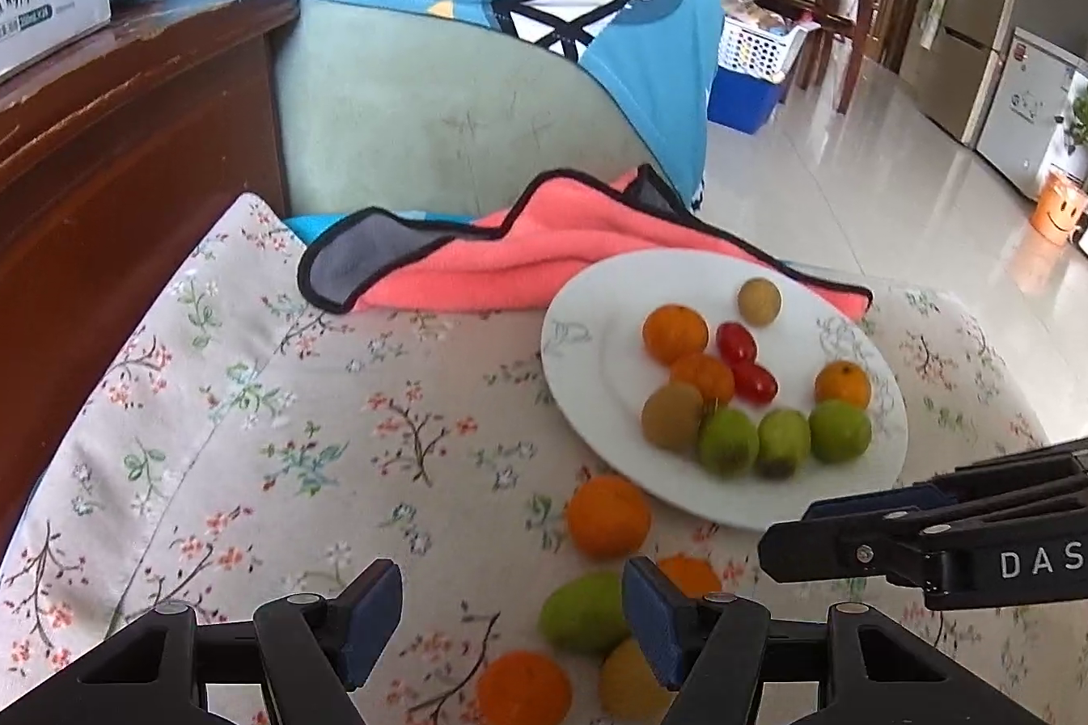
- the brown kiwi at (672, 414) measured width: 26 millimeters
- the small tan fruit at (758, 302) compared to the green fruit at (582, 622), nearer: the green fruit
- the brown kiwi at (672, 414) depth value: 258 millimeters
- the yellowish fruit at (627, 679) camera depth: 182 millimeters
- the brown wooden headboard at (68, 190)/the white plate at (578, 352) farther from lens: the white plate
